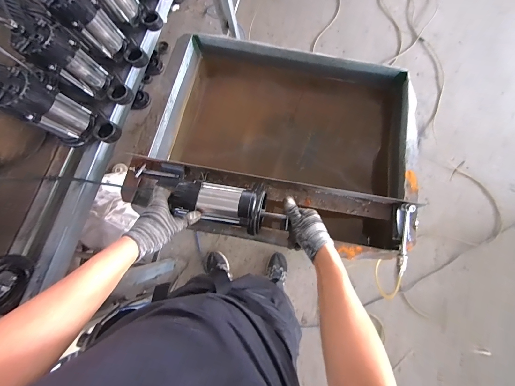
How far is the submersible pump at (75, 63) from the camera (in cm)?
60.1
